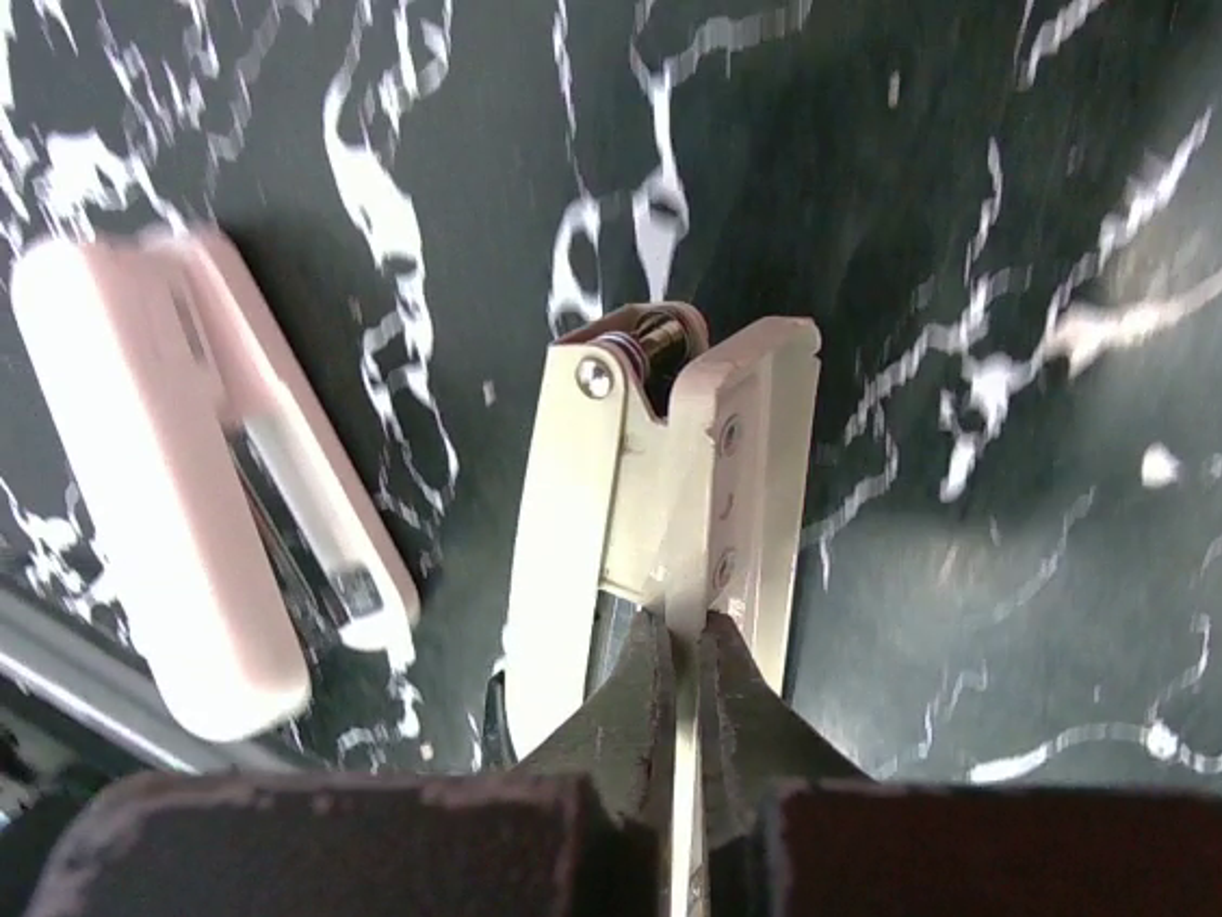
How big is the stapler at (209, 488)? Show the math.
True size ≈ 9.7 cm
Opposite edges: (84, 244), (309, 681)
Apparent size = √((309 − 84)² + (681 − 244)²) = 492 px
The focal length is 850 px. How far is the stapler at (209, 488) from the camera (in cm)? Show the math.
Depth = focal length × true size ÷ apparent size = 850 × 9.7 ÷ 492 = 16.8 cm
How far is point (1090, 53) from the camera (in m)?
0.123
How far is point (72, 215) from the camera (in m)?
0.202
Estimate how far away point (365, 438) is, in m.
0.202
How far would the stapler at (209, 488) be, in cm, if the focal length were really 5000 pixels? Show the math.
Depth = focal length × true size ÷ apparent size = 5000 × 9.7 ÷ 492 = 98.6 cm
